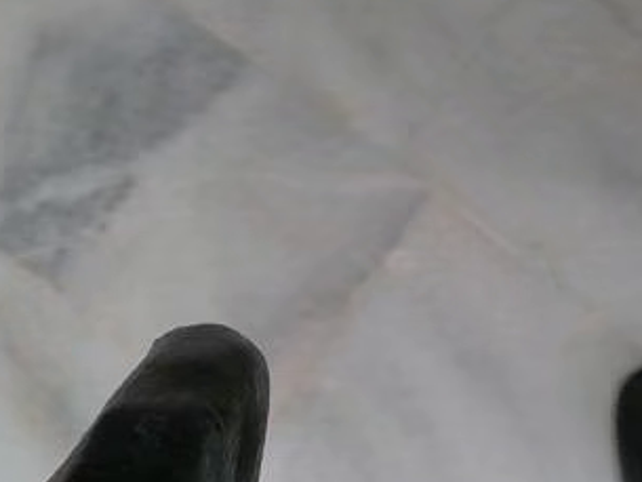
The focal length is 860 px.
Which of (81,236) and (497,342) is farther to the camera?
(81,236)

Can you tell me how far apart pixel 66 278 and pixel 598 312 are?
0.428m

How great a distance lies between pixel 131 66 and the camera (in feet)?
2.374

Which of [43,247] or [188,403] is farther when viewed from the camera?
[43,247]

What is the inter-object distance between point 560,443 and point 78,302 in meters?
0.402

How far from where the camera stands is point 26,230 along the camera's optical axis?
0.741 metres

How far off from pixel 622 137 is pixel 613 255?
87mm

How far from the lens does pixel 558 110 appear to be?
633 mm

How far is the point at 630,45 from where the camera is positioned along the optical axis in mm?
625

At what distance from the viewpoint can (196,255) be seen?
698 millimetres

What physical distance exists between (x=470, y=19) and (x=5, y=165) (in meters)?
0.400

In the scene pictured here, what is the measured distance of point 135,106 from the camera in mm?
720

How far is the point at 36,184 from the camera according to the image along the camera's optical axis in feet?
2.431

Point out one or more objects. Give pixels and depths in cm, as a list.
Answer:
- tiled floor [365,68]: 67.2 cm

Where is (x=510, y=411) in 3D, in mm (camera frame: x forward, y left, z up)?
(625, -141, -128)

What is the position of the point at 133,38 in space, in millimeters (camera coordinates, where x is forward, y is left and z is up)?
(725, 149, 160)

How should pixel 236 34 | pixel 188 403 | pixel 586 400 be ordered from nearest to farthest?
1. pixel 188 403
2. pixel 586 400
3. pixel 236 34

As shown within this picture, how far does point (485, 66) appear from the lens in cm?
64.9
